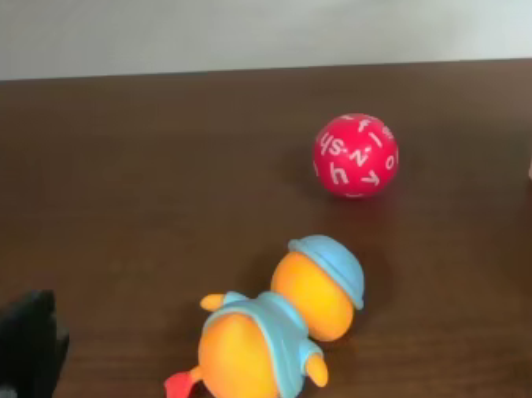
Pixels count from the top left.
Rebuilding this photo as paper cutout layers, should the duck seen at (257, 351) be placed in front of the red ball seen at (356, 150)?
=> Yes.
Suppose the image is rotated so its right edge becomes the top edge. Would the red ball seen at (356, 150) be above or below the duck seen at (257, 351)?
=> Above.
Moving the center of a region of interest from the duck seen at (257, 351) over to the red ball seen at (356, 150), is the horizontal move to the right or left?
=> Right.
